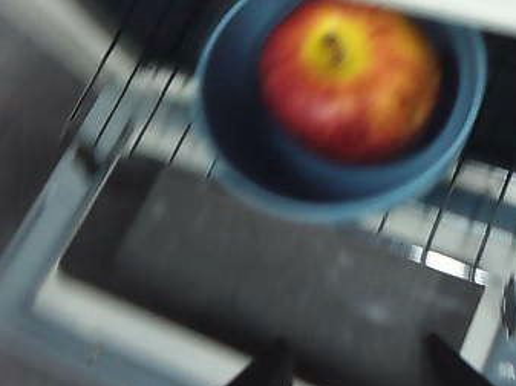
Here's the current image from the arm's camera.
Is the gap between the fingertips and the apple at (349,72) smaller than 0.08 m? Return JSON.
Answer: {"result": false}
